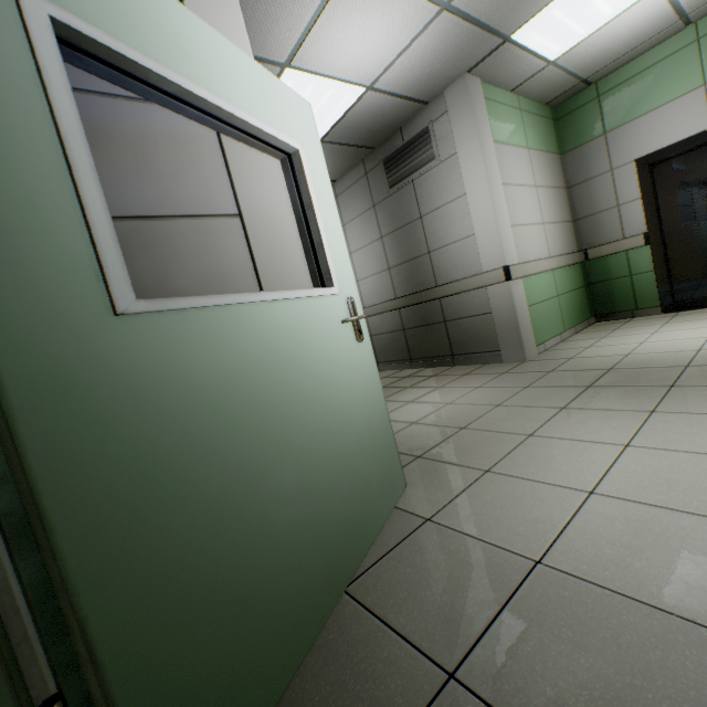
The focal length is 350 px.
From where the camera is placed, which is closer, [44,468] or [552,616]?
[44,468]

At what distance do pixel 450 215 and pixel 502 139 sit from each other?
1.06m

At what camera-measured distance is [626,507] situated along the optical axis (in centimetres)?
138

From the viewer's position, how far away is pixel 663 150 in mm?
4480

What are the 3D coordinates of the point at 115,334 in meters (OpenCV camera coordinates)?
(-0.51, -0.04, 0.76)

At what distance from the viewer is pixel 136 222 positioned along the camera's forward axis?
146 centimetres

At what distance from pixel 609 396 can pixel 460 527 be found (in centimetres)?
175

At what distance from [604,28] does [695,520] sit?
495cm

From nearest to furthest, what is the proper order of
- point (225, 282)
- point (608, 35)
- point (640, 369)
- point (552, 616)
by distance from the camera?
point (552, 616) → point (225, 282) → point (640, 369) → point (608, 35)

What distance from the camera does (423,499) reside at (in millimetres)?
1802

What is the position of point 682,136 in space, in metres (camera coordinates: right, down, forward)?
(4.04, -2.67, 4.35)

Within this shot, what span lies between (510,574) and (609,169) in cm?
588

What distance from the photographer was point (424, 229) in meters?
4.82

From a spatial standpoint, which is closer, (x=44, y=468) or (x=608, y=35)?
(x=44, y=468)

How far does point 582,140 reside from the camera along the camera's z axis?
5113 mm

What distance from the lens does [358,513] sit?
146 centimetres

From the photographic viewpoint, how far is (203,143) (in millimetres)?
1653

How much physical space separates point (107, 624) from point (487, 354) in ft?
14.8

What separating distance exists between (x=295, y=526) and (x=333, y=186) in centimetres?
598

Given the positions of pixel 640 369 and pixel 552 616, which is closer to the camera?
pixel 552 616

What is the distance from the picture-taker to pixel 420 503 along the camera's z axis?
5.84 ft

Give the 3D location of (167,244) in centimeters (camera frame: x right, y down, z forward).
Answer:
(-80, -47, 153)

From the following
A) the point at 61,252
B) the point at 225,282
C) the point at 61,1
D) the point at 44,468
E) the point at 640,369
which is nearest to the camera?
the point at 44,468
